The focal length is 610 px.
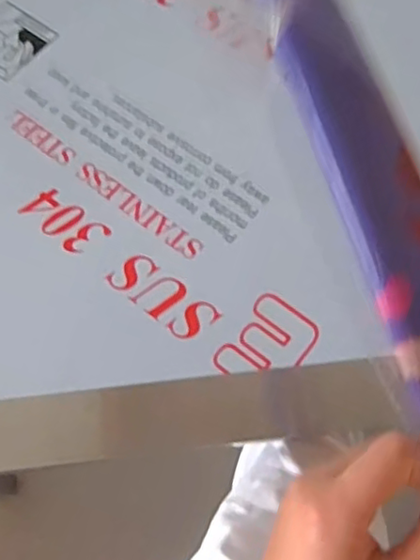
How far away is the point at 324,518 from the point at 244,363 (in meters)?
0.312

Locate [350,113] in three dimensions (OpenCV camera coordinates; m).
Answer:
(0.069, -0.082, 0.296)

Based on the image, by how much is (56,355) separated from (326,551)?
381mm

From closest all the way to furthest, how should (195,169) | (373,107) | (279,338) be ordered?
(373,107), (279,338), (195,169)

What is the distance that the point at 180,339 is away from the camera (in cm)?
58.9

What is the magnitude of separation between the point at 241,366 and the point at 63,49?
0.441m

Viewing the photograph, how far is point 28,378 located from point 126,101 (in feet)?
1.071

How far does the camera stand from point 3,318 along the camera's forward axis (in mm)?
607

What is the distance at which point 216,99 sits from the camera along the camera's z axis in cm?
69.5

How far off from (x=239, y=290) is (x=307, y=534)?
0.347 m

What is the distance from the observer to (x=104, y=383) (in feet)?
1.914

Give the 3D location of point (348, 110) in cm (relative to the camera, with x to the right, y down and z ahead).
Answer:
(6.8, -8.4, 29.6)

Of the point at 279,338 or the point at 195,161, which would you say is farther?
the point at 195,161

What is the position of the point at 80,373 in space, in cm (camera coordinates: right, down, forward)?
(-12.1, 8.7, 58.3)

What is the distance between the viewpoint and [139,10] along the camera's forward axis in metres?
0.747

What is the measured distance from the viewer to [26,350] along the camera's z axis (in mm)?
592

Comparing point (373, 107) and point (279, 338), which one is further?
point (279, 338)

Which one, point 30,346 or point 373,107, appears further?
point 30,346

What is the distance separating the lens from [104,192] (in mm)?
652

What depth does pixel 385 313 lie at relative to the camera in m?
0.285

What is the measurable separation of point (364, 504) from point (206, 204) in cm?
42.3

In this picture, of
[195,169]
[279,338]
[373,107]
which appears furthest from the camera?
[195,169]

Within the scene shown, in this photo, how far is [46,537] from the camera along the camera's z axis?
3.137 ft
